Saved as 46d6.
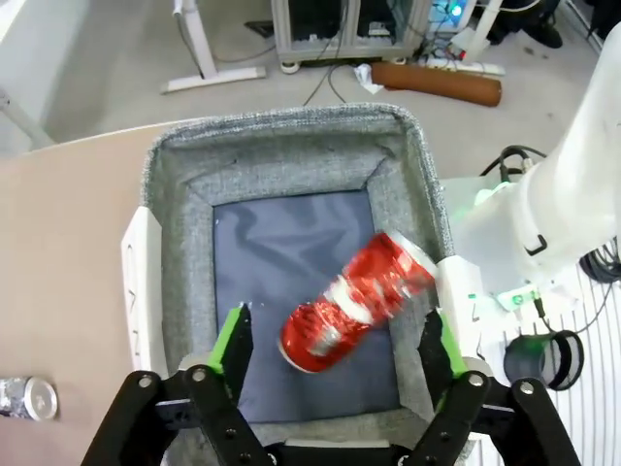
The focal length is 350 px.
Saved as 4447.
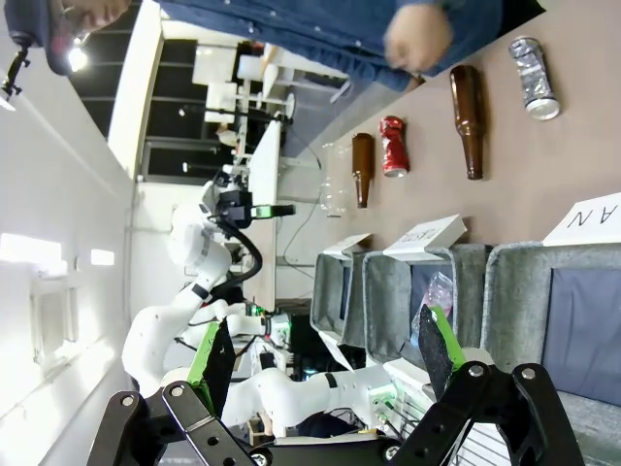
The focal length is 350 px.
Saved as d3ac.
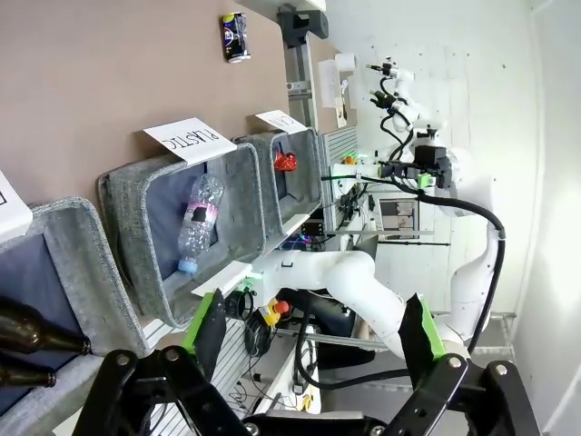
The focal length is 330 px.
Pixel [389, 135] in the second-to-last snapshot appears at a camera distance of 74.2 centimetres.
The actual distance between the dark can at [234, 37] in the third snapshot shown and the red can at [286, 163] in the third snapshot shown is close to 35.2 centimetres.
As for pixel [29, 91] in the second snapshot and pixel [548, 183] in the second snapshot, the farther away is pixel [29, 91] in the second snapshot.
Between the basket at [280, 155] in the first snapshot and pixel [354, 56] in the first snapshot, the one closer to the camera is the basket at [280, 155] in the first snapshot.
